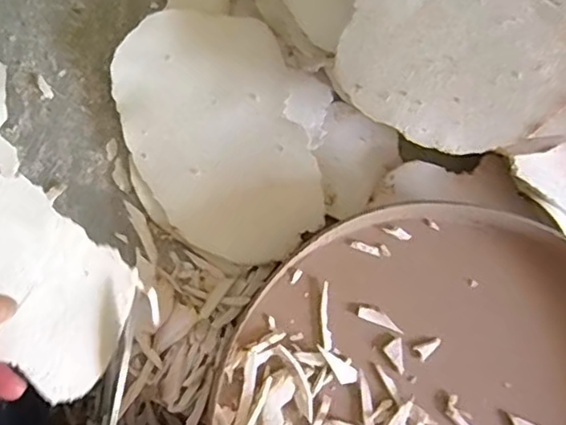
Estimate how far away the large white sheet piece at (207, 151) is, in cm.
44.5
